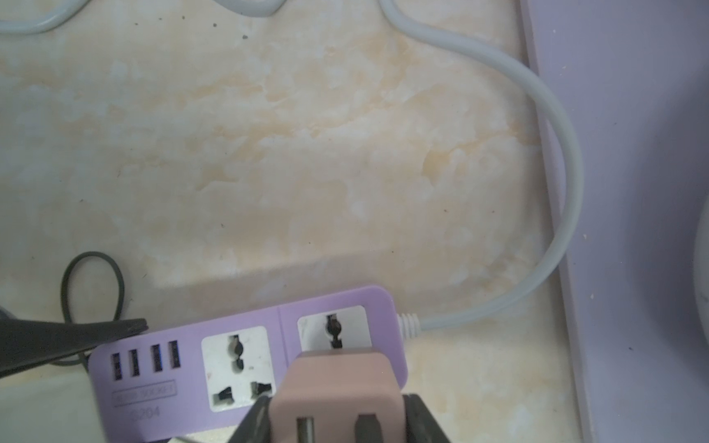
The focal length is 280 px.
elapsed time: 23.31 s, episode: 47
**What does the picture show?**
A gripper holds a pinkish plug cube over a purple power strip with a pale cord, next to a light purple surface on the right.

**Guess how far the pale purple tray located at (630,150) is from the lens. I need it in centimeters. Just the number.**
16.8

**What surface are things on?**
A beige, marble-patterned surface

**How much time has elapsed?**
23.31 s

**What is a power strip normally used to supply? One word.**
Electricity

